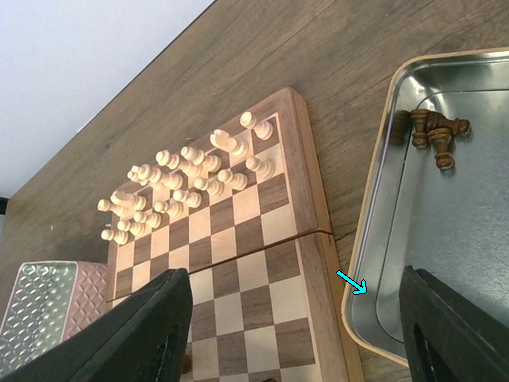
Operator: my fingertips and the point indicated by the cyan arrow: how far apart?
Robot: 14.8 centimeters.
